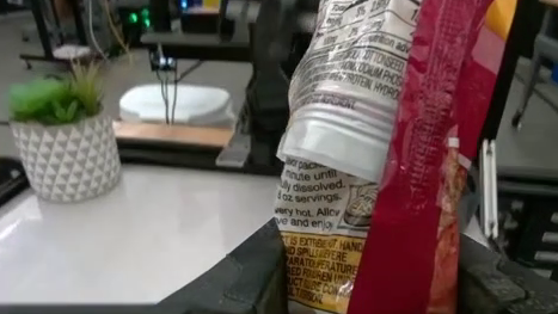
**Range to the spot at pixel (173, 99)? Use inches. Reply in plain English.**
The distance between the lens and the spot at pixel (173, 99) is 61.0in.

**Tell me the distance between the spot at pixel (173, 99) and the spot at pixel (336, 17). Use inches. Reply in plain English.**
The spot at pixel (173, 99) and the spot at pixel (336, 17) sit about 60.1in from each other.

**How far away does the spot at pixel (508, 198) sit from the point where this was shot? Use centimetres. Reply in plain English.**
Looking through the camera, the spot at pixel (508, 198) is about 64.3cm away.

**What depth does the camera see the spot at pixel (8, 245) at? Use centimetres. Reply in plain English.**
From the viewpoint of this photo, the spot at pixel (8, 245) is 54.2cm away.

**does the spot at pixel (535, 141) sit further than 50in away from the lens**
yes

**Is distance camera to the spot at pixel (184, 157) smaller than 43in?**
yes

